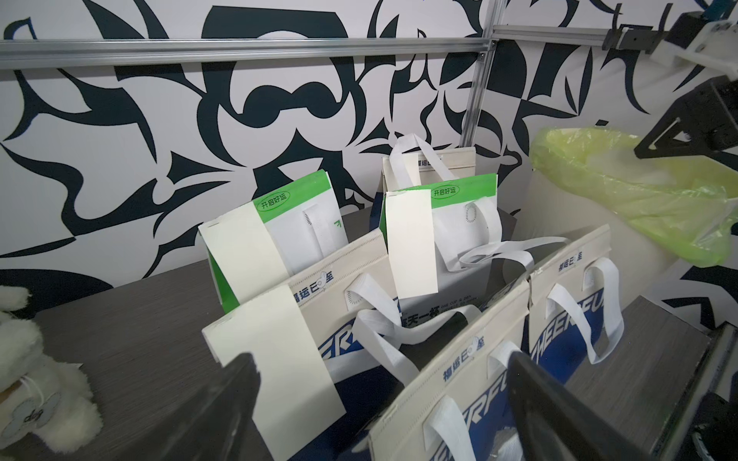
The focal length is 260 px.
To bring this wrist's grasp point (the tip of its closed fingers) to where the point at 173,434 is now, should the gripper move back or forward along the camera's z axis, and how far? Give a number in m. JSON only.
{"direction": "back", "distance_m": 0.035}

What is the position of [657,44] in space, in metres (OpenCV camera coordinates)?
(0.549, -0.324, 0.501)

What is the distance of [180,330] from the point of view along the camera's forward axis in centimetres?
47.3

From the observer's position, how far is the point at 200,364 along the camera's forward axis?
0.429 m

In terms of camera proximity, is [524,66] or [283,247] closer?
[283,247]

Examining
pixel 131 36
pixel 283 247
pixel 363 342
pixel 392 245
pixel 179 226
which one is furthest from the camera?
pixel 179 226

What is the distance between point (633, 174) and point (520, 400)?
64.1 cm

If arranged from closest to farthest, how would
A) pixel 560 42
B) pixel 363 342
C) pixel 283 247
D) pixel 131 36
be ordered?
pixel 363 342 < pixel 283 247 < pixel 131 36 < pixel 560 42

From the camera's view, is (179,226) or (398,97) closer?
(179,226)

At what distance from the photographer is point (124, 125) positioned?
1.453 feet

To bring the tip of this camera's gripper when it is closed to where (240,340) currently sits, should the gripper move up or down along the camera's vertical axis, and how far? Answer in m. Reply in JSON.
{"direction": "down", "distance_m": 0.041}

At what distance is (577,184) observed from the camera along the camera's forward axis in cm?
38.3

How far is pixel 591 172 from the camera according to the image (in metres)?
0.363

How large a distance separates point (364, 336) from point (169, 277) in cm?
54.8

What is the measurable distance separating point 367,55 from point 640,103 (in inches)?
24.09

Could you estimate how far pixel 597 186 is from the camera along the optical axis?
1.188ft

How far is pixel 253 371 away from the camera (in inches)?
3.74

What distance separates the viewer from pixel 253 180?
612mm

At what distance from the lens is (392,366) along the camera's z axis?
0.211 m

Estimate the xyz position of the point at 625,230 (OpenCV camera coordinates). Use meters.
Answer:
(0.351, 0.012, 0.363)

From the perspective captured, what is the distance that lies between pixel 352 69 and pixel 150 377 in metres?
0.683

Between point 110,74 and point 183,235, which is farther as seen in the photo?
point 183,235

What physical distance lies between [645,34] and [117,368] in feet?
3.667

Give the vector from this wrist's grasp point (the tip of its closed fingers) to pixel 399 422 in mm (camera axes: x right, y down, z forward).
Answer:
(15, 70, 70)

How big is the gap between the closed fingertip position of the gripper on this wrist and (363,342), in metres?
0.160

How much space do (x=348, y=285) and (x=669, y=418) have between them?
541 millimetres

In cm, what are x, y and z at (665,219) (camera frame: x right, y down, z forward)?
(37.9, -0.2, 33.7)
